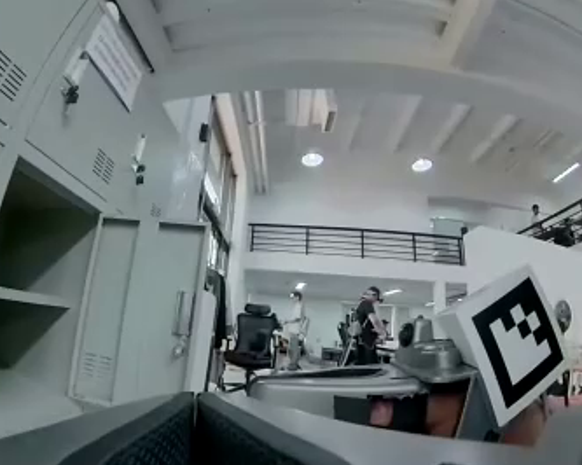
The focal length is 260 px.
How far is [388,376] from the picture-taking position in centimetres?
15.9

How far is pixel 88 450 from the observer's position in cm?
4.1

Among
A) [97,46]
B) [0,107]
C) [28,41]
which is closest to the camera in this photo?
[0,107]

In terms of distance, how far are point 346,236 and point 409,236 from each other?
1.605 meters

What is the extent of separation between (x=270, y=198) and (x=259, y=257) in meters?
1.553

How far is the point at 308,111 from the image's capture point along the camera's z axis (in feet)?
17.091

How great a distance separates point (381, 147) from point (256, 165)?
283.7 cm

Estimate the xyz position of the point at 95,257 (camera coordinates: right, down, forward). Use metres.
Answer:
(-0.407, 0.047, 0.453)

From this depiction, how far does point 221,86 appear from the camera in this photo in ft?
5.512

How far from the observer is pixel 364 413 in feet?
0.444

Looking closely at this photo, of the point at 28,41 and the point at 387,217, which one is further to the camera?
the point at 387,217

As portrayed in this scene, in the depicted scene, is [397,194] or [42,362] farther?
[397,194]

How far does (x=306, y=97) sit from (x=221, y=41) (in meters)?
3.613

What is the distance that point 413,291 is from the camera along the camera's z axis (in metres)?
6.574

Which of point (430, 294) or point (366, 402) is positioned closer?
point (366, 402)

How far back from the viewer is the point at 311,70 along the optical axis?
1614 millimetres

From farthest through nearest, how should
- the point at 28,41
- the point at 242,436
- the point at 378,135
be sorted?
1. the point at 378,135
2. the point at 28,41
3. the point at 242,436

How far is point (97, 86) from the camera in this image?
443mm

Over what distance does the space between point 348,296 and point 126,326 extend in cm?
628.9

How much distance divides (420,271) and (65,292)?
7241 millimetres

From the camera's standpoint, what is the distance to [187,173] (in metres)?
1.122

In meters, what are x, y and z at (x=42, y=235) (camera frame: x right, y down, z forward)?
(-0.611, -0.011, 0.471)

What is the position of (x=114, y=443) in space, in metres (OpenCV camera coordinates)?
(-0.044, 0.059, 0.048)
